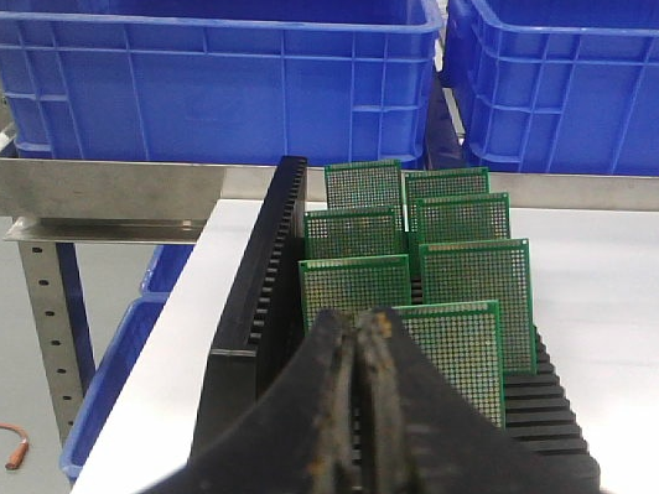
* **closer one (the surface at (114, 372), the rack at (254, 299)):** the rack at (254, 299)
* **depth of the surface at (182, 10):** 782 millimetres
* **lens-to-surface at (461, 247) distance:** 339 millimetres
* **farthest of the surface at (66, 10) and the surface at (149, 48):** the surface at (66, 10)
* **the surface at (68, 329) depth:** 826 millimetres
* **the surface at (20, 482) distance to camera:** 1154 millimetres
